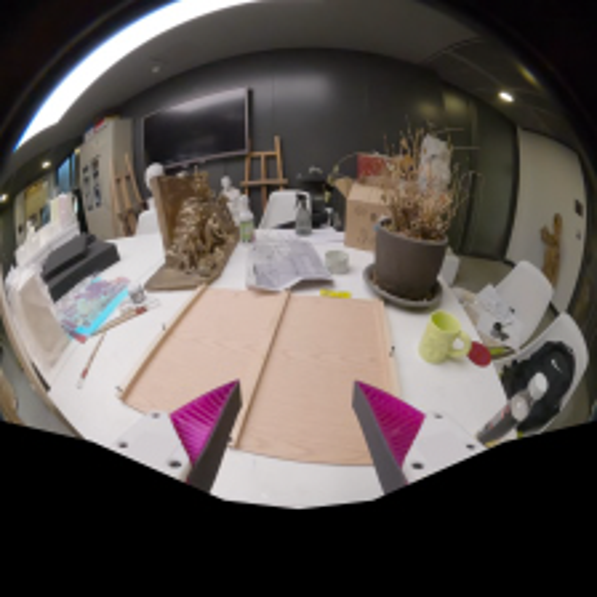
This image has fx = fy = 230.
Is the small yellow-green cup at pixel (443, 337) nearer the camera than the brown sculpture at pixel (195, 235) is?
yes

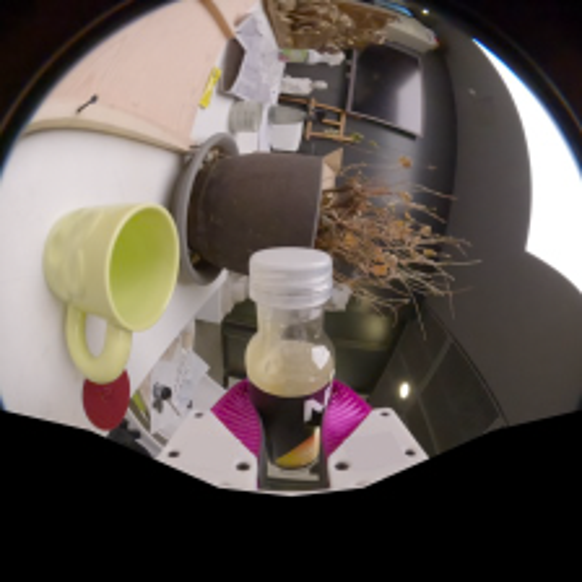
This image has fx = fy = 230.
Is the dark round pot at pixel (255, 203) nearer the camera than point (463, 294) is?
yes

